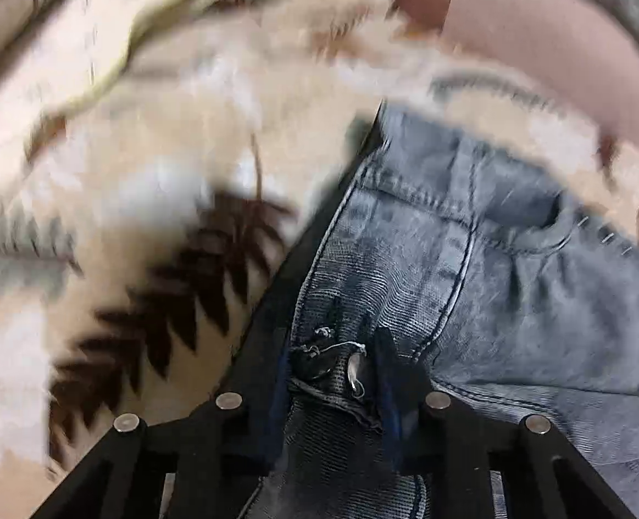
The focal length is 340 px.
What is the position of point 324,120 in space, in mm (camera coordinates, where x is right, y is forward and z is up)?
(3, 238, 104)

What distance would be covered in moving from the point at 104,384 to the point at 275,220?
0.417ft

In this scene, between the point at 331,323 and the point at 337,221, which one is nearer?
the point at 331,323

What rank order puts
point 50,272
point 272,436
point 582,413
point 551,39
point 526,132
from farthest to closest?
point 551,39, point 526,132, point 50,272, point 582,413, point 272,436

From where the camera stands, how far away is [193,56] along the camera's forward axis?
26.8 centimetres

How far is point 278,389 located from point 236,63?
0.705ft

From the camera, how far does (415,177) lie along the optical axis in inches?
7.04

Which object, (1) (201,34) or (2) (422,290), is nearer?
(2) (422,290)

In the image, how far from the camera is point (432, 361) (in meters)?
0.133

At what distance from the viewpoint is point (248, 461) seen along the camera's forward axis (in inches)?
2.49

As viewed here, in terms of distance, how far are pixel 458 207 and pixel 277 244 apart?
0.331 ft

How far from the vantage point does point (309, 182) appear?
20.8 centimetres

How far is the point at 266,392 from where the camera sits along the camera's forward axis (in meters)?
0.081

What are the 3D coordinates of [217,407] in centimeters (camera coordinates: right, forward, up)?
(-2.5, 7.4, -3.6)

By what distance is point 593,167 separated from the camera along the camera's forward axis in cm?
27.3

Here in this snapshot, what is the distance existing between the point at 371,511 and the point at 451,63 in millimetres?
411

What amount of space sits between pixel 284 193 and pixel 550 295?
0.548 feet

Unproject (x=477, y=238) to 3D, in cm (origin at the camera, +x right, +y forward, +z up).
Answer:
(8.2, 16.3, 1.1)

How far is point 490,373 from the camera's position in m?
0.138

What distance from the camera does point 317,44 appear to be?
28.2 centimetres

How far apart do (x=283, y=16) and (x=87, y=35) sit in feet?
0.720

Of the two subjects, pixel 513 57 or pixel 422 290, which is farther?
pixel 513 57

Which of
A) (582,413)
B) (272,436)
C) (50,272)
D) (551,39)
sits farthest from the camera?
(551,39)
